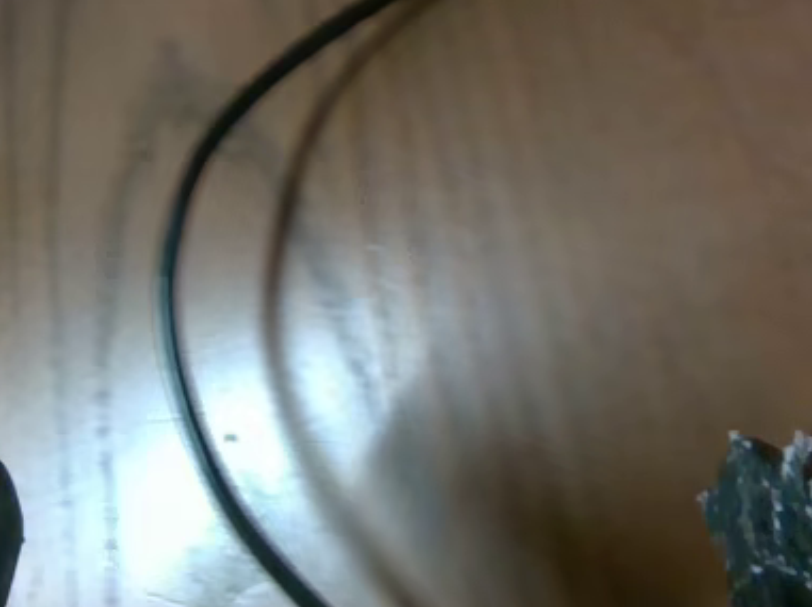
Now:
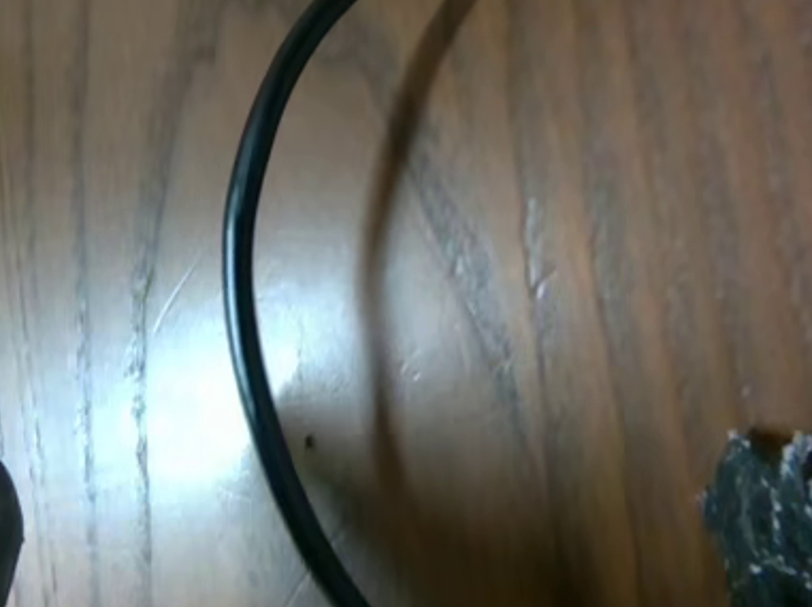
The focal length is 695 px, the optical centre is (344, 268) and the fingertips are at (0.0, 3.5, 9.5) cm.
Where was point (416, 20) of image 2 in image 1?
[291, 126]
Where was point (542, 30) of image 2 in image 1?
[378, 131]
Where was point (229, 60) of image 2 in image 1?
[161, 159]
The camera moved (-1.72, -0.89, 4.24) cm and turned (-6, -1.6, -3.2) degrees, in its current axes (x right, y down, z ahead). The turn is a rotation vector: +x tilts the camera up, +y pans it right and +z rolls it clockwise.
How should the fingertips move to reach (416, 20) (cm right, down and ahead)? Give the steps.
In image 1: (291, 126)
Lens distortion: small
Without the rotation = (291, 126) rotated by (6, 1.6, 3.2) degrees = (320, 46)
Disparity in x = 320 − 416 = -96 px
Pixels from centre = 320 − 344 = -24 px
Depth = (focal length × move right − pixels from centre × move ahead) ÷ disparity = (695 × (-1.72) − (-24) × 4.24) ÷ (-96) = (-1195.4 − (-101.76)) ÷ (-96) = -1093.64 ÷ (-96) = 11.4 cm
Right of the camera = (x − centre x) × depth ÷ focal length = (416 − 344) × 11.4 ÷ 695 = 1.2 cm
Down from the camera = (y − centre y) × depth ÷ focal length = (20 − 268) × 11.4 ÷ 695 = -4.1 cm
From the fingertips = (right, down, depth) − fingertips = (1.2, -4.1, 11.4) − (0.0, 3.5, 9.5) = (1.2, -7.6, 1.9) cm
Is that point where the fingertips would close? no
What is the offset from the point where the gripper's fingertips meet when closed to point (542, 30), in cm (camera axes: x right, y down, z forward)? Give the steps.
In image 1: (378, 131)
Lens distortion: small
Without the rotation = (378, 131) rotated by (6, 1.6, 3.2) degrees = (409, 56)
Disparity in x = 409 − 542 = -133 px
Pixels from centre = 409 − 344 = 65 px
Depth = (focal length × move right − pixels from centre × move ahead) ÷ disparity = (695 × (-1.72) − 65 × 4.24) ÷ (-133) = (-1195.4 − 275.6) ÷ (-133) = -1471 ÷ (-133) = 11.1 cm
Right of the camera = (x − centre x) × depth ÷ focal length = (542 − 344) × 11.1 ÷ 695 = 3.2 cm
Down from the camera = (y − centre y) × depth ÷ focal length = (30 − 268) × 11.1 ÷ 695 = -3.8 cm
From the fingertips = (right, down, depth) − fingertips = (3.2, -3.8, 11.1) − (0.0, 3.5, 9.5) = (3.2, -7.3, 1.6) cm
Is that point where the fingertips would close? no
